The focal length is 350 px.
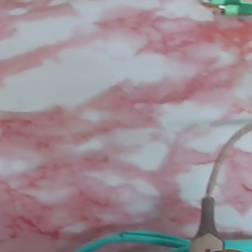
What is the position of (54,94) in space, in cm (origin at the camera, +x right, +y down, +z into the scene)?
(-5.0, -2.2, 24.3)

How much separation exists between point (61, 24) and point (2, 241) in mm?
199

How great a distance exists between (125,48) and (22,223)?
0.16m

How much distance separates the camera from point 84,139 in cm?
21.9

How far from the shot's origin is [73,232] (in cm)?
17.9

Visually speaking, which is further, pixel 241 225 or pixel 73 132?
pixel 73 132

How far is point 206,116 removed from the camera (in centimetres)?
23.2

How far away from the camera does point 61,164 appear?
8.13 inches

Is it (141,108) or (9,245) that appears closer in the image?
(9,245)

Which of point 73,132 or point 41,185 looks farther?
point 73,132

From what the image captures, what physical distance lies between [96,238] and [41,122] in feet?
0.29

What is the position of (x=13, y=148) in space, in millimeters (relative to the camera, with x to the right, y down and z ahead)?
(-70, 15, 213)

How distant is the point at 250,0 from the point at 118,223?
0.27m

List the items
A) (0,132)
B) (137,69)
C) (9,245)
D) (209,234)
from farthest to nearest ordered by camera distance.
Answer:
(137,69) → (0,132) → (9,245) → (209,234)

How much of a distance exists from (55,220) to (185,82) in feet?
0.44

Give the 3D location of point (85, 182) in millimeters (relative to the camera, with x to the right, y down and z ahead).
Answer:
(-22, 32, 199)

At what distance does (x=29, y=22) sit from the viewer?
0.991 feet

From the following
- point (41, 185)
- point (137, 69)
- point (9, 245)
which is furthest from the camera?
point (137, 69)

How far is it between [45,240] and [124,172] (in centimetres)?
6.0

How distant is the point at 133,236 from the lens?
173 millimetres

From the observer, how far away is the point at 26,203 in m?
0.19

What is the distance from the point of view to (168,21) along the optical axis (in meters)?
0.30

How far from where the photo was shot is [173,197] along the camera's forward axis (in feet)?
0.64
